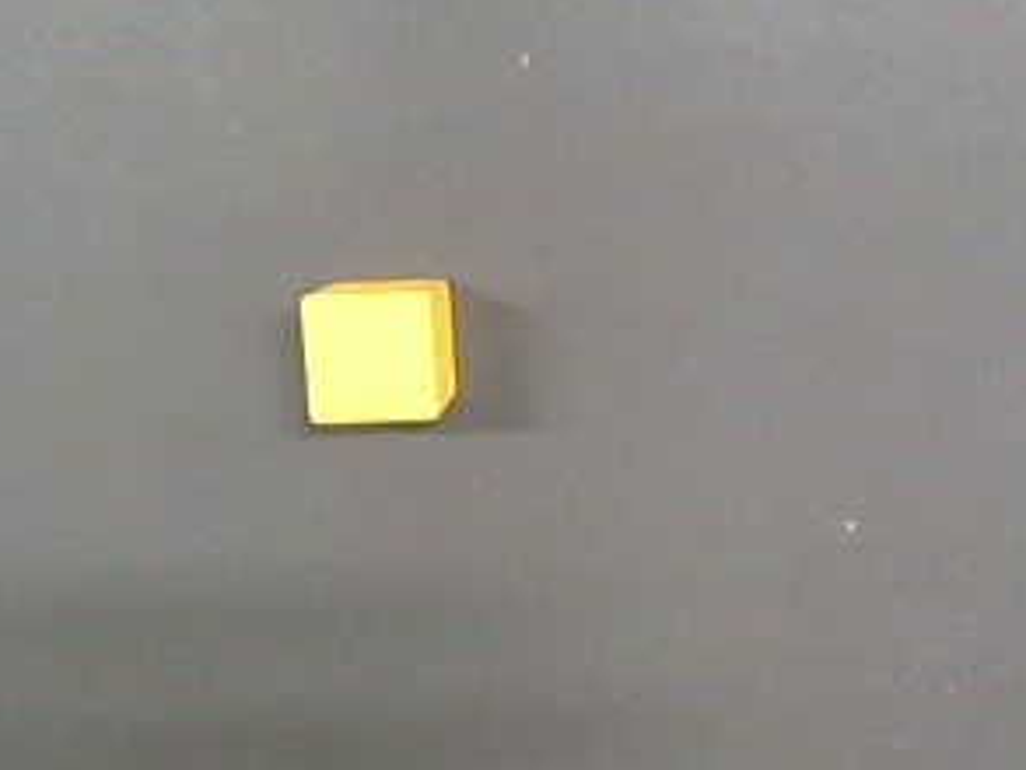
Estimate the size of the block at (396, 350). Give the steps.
Actual span ~ 5.6 cm
Edge pixels: (306, 355), (453, 348)
Span in the image = sqrt((453 - 306)**2 + (355 - 348)**2) = 147 px
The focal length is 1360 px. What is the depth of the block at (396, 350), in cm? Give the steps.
Depth = focal length * actual span / span in the image = 1360 * 5.6 / 147 = 51.8 cm
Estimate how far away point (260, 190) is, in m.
0.556
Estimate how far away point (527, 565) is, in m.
0.584
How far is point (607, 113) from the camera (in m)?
0.549
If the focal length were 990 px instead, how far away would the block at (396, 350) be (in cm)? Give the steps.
Depth = focal length * actual span / span in the image = 990 * 5.6 / 147 = 37.7 cm
